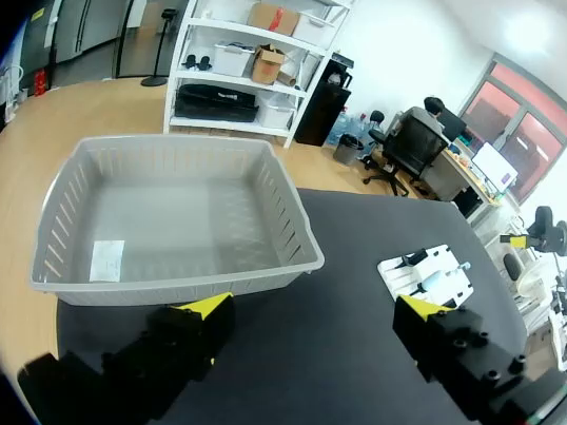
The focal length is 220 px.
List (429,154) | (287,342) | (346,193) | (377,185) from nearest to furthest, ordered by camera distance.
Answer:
(287,342) → (346,193) → (429,154) → (377,185)

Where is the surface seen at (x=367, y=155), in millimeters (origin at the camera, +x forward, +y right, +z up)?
(2400, 964, 673)

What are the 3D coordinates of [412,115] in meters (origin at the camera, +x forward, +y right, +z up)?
(1.532, 1.075, 0.847)

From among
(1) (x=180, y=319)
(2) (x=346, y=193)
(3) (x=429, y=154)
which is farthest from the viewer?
(3) (x=429, y=154)

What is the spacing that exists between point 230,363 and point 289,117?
1.971m

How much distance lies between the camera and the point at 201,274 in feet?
0.855

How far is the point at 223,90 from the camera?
66.88 inches

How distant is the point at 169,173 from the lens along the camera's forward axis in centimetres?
33.0

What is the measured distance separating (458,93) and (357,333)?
11.857 feet

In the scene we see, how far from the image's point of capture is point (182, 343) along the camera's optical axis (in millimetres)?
62

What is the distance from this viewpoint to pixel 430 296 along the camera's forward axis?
0.332m

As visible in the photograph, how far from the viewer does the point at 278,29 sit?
119.5 centimetres

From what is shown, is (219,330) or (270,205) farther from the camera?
(270,205)

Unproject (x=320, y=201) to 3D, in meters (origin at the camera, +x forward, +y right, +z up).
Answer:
(0.428, 0.073, 0.021)

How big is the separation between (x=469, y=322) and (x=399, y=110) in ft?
9.812

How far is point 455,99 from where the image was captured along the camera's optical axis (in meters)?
2.213

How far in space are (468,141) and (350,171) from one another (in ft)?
6.508

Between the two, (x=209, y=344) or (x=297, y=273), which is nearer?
(x=209, y=344)

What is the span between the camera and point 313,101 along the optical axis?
184.8 cm

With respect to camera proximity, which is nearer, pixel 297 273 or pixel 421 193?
pixel 297 273

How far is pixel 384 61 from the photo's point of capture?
1.805 m

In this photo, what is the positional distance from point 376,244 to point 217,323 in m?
0.370

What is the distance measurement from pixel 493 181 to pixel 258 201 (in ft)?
8.449
